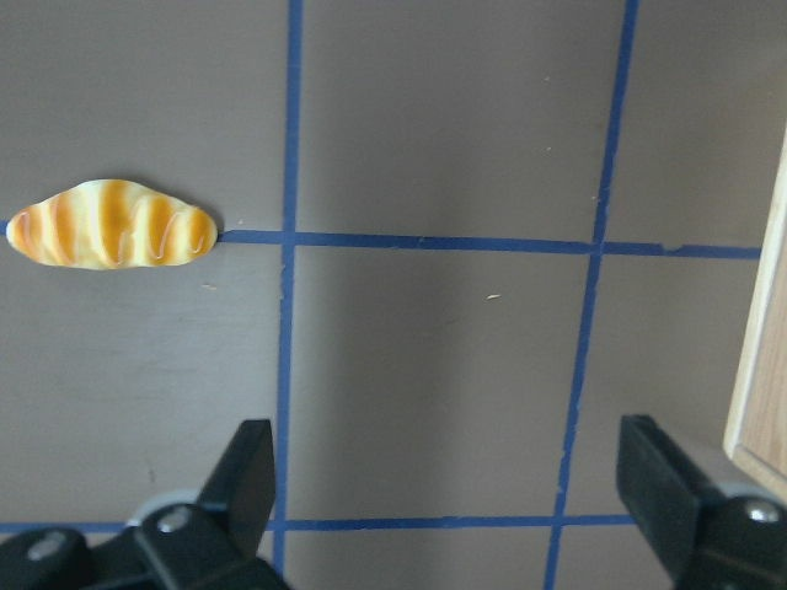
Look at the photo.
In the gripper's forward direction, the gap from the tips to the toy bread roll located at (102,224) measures 8.9 in.
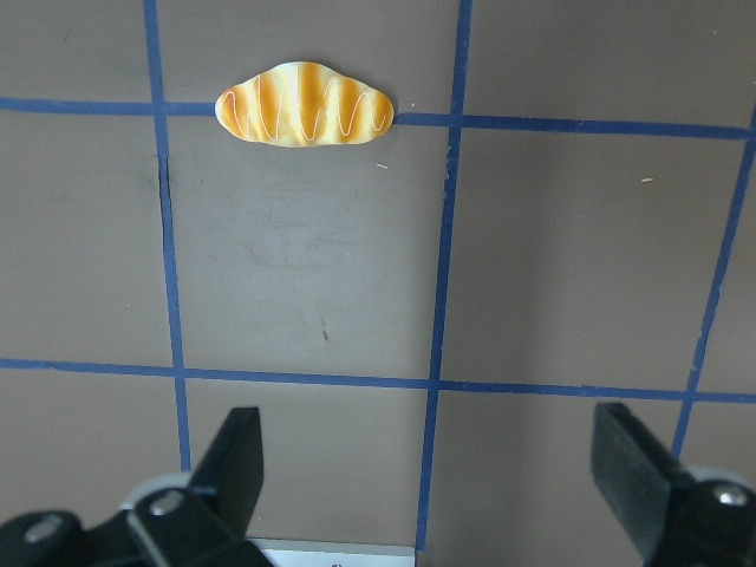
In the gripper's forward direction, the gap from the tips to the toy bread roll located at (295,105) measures 10.7 in.
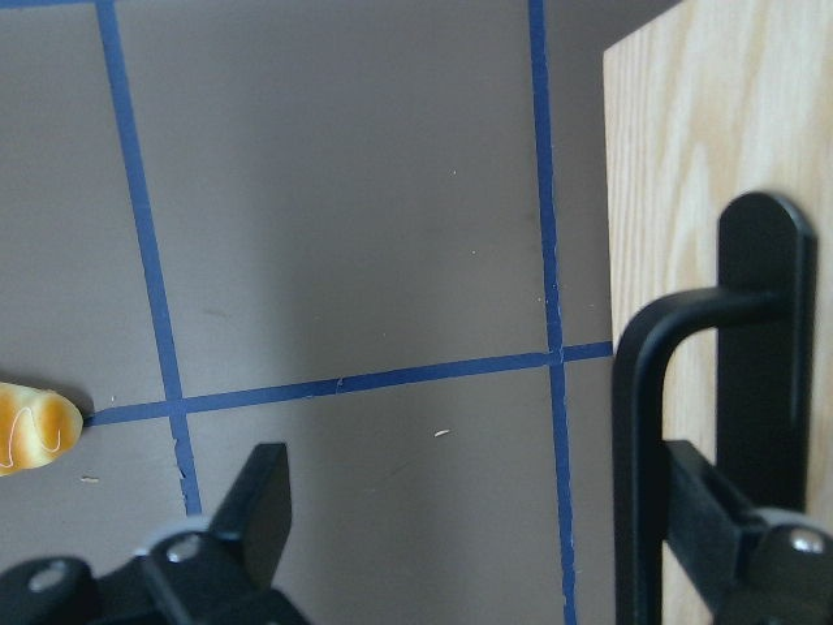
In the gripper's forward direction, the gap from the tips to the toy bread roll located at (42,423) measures 6.3 in.
